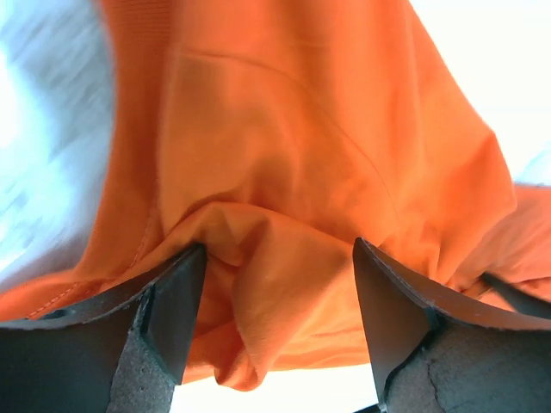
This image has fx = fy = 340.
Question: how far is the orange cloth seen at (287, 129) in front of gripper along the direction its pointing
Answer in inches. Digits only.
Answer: 0.9

